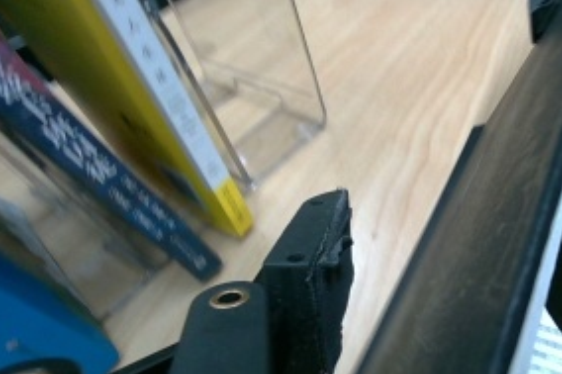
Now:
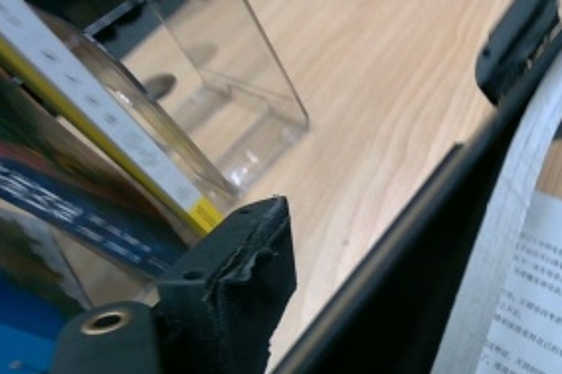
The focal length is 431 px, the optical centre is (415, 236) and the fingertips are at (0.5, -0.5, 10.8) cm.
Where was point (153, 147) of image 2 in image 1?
[194, 114]
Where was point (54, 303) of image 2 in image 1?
[47, 285]
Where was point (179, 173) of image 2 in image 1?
[212, 147]
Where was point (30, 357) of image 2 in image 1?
[30, 338]
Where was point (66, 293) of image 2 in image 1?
[54, 279]
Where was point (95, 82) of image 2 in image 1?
[152, 33]
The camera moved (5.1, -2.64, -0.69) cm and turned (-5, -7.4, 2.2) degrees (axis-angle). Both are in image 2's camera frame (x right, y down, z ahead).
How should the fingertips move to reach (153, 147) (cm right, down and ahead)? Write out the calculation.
Match in image 1: (194, 114)
Lens distortion: small
With the camera's turn undone = (194, 114) rotated by (5, 7.4, -2.2) degrees = (250, 88)
Parallax in x = 250 - 153 = 97 px
Pixels from centre = 250 - 415 = -165 px
Depth = (focal length · move right - pixels from centre · move ahead) / parallax = (431 · 5.1 - (-165) · (-0.69)) / 97 = (2198.1 - 113.85) / 97 = 2084.25 / 97 = 21.5 cm
Right of the camera = (x - centre x) · depth / focal length = (153 - 415) · 21.5 / 431 = -13.1 cm
Down from the camera = (y - centre y) · depth / focal length = (147 - 236) · 21.5 / 431 = -4.4 cm
Offset = (right, down, depth) - fingertips = (-13.1, -4.4, 21.5) - (0.5, -0.5, 10.8) = (-13.6, -3.9, 10.7) cm
Between the fingers? no
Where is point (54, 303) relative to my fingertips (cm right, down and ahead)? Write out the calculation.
Match in image 1: (47, 285)
Lens distortion: small
With the camera's turn undone = (47, 285) rotated by (5, 7.4, -2.2) degrees = (137, 256)
Parallax in x = 137 - 54 = 83 px
Pixels from centre = 137 - 415 = -278 px
Depth = (focal length · move right - pixels from centre · move ahead) / parallax = (431 · 5.1 - (-278) · (-0.69)) / 83 = (2198.1 - 191.82) / 83 = 2006.28 / 83 = 24.2 cm
Right of the camera ≈ -20.5 cm
Down from the camera ≈ 3.8 cm
Offset = (right, down, depth) - fingertips = (-20.5, 3.8, 24.2) - (0.5, -0.5, 10.8) = (-21.0, 4.3, 13.4) cm
Between the fingers? no
